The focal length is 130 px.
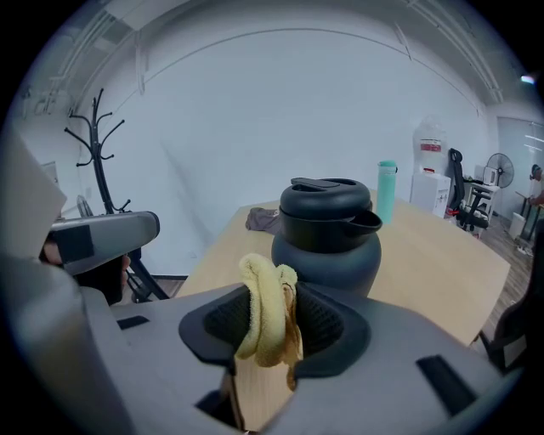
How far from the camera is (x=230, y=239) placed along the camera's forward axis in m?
0.564

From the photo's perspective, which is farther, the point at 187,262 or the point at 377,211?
the point at 187,262

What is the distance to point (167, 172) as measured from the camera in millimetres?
895

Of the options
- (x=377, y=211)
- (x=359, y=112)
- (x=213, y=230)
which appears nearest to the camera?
(x=377, y=211)

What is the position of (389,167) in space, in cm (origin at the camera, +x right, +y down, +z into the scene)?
(38.2, -16.7, 32.9)

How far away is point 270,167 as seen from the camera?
0.898m

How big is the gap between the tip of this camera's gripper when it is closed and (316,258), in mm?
47

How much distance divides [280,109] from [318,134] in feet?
1.048

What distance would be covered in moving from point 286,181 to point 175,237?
1250 mm

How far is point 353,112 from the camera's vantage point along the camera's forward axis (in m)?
0.710

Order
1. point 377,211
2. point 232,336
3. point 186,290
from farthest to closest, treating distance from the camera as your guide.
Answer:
point 377,211, point 186,290, point 232,336

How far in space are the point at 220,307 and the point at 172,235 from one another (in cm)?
151.9

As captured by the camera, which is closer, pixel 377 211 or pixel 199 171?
pixel 377 211

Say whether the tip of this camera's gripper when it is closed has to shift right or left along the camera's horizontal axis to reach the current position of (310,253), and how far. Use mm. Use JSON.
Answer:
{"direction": "right", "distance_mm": 39}

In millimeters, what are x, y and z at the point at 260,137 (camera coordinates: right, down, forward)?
(-96, -562, 813)

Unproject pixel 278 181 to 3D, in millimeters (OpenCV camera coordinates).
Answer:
(30, -271, 937)

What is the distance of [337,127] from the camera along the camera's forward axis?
0.767m

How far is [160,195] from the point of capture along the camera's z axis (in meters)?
0.981

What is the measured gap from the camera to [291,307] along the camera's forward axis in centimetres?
9.5

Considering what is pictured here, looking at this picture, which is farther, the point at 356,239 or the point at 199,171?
the point at 199,171

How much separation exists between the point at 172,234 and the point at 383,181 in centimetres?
168.2

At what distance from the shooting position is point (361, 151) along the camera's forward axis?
0.823m

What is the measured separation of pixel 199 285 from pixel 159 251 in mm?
1540

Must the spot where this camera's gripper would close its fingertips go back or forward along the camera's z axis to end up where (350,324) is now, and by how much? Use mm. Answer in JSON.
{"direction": "back", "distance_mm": 62}

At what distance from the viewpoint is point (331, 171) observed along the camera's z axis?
0.894 metres

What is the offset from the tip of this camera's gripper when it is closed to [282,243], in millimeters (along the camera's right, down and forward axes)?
(16, -25, 33)

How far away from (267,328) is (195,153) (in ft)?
3.720
